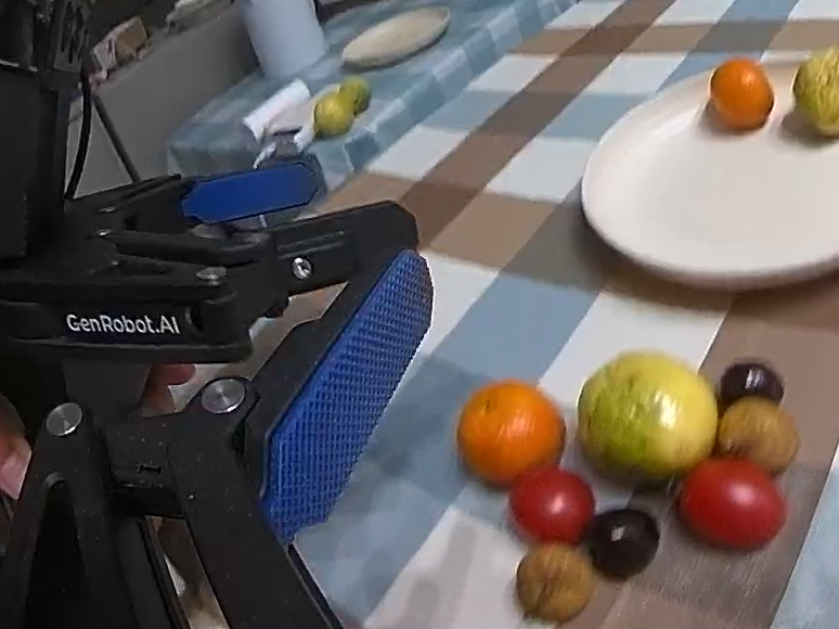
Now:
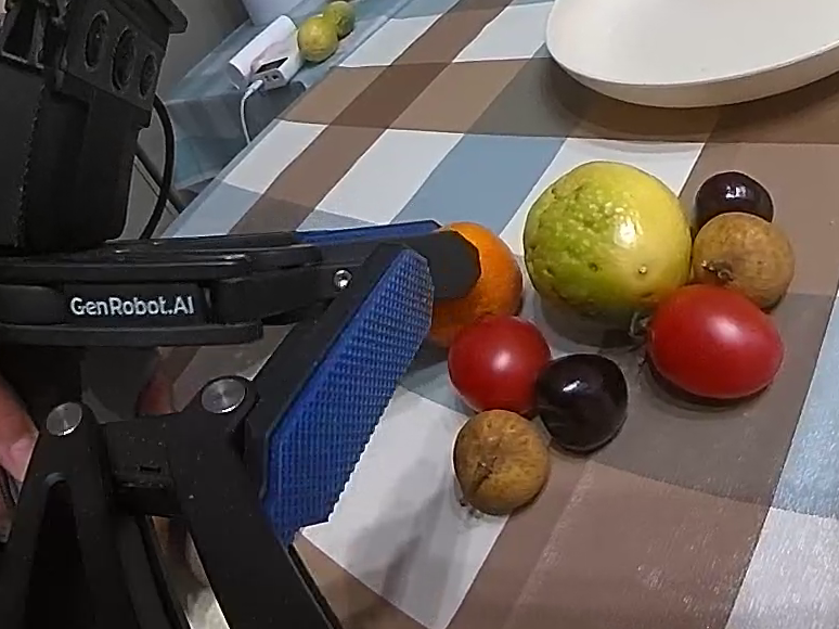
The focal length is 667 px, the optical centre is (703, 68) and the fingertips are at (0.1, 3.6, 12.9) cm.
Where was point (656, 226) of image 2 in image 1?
[693, 415]
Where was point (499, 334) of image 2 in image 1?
[555, 483]
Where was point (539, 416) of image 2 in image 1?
[587, 549]
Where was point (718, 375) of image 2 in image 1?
[732, 527]
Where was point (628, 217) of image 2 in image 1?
[672, 406]
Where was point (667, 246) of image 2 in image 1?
[701, 431]
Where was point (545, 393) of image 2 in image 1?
[594, 533]
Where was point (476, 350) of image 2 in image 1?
[535, 495]
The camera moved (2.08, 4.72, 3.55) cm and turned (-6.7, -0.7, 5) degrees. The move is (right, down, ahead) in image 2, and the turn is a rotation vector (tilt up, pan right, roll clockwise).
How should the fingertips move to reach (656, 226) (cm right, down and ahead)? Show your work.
Same point in image 1: (693, 415)
Lens distortion: too large to triangulate
Estimated depth ≈ 17.5 cm
Right of the camera = (x − centre x) × depth ÷ focal length = (656 − 703) × 17.5 ÷ 667 = -1.2 cm
Down from the camera = (y − centre y) × depth ÷ focal length = (226 − 68) × 17.5 ÷ 667 = 4.1 cm
Offset = (right, down, depth) − fingertips = (-1.2, 4.1, 17.5) − (0.1, 3.6, 12.9) = (-1.3, 0.5, 4.6) cm
Would the fingertips close on that exact spot? no
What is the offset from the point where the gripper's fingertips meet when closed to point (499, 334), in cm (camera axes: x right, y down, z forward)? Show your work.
Same point in image 1: (555, 483)
Lens distortion: significant, but it mostly cancels in the depth
Without the rotation = (555, 483) rotated by (6.7, 0.7, -5) degrees = (604, 391)
Shift in x = 604 − 499 = 105 px
Pixels from centre = 604 − 703 = -99 px
Depth = (focal length × move right − pixels from centre × move ahead) ÷ shift = (667 × 2.08 − (-99) × 3.55) ÷ 105 = (1387.36 − (-351.45)) ÷ 105 = 1738.81 ÷ 105 = 16.6 cm
Right of the camera ≈ -5.6 cm
Down from the camera ≈ 7.3 cm
Offset = (right, down, depth) − fingertips = (-5.6, 7.3, 16.6) − (0.1, 3.6, 12.9) = (-5.7, 3.7, 3.7) cm
Would the fingertips close on that exact spot? no
